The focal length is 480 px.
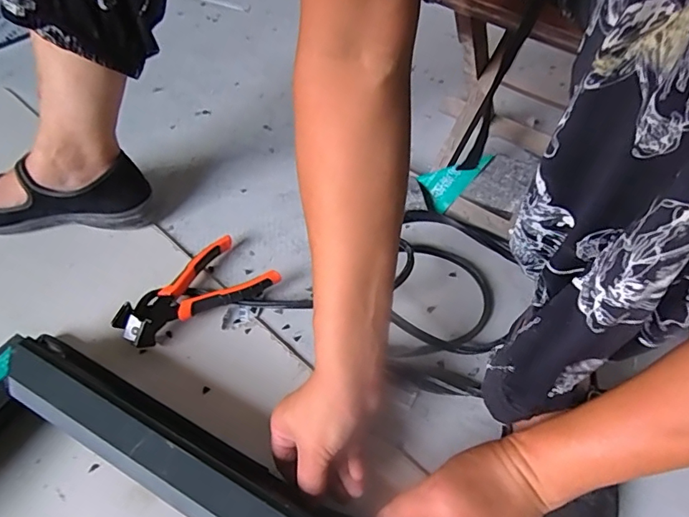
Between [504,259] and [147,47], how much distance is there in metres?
0.456

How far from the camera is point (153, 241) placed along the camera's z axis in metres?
0.602

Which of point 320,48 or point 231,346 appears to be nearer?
point 320,48

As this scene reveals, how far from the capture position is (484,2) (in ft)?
1.569

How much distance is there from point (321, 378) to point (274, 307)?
19.7 cm

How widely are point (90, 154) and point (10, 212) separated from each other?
0.125m

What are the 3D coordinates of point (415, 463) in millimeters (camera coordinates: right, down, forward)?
(67, 193, 438)

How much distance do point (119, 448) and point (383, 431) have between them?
0.231m

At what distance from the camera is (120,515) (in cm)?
38.2

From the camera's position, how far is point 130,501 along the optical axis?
1.273 ft

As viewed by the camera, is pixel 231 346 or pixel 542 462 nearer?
pixel 542 462

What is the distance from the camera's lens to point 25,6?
40.4 cm

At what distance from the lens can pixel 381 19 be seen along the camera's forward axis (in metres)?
0.294

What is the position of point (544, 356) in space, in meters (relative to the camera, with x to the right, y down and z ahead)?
(0.113, 0.056, 0.270)

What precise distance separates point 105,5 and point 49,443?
0.388 meters

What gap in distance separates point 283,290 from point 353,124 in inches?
11.03

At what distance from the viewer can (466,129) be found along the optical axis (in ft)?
2.081

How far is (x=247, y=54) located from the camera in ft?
3.088

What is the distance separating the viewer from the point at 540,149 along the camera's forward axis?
2.472 ft

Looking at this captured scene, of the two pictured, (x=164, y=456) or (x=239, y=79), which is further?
(x=239, y=79)

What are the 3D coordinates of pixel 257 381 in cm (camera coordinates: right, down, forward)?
(-8.9, 12.7, 48.2)

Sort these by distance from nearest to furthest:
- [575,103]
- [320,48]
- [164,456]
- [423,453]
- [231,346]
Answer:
[575,103] → [320,48] → [164,456] → [423,453] → [231,346]

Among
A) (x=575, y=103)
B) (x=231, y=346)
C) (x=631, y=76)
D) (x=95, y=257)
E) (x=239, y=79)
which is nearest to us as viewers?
(x=631, y=76)
